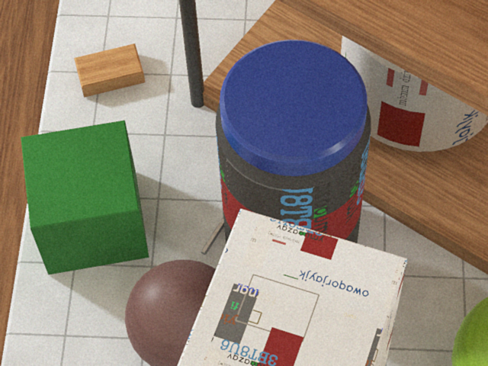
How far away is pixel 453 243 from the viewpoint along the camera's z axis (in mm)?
630

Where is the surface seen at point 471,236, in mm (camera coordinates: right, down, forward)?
(118, 28, 630)

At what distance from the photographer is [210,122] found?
684 millimetres

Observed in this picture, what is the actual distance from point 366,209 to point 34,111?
32.95 inches

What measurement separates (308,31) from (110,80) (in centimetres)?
11.7

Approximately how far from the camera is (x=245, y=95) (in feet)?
1.72

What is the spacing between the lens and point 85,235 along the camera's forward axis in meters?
0.61

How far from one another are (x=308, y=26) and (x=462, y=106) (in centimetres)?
12.3

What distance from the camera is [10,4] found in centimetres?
150.3

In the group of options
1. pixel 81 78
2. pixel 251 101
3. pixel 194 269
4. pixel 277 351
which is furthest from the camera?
pixel 81 78

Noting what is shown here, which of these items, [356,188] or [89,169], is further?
[89,169]

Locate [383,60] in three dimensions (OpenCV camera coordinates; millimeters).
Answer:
(68, -60, 592)

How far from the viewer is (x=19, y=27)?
58.51 inches

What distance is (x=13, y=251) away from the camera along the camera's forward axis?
1.33m

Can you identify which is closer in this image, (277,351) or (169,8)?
(277,351)

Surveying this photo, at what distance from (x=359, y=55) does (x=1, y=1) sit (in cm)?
98.0

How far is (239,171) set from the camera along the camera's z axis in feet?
1.74
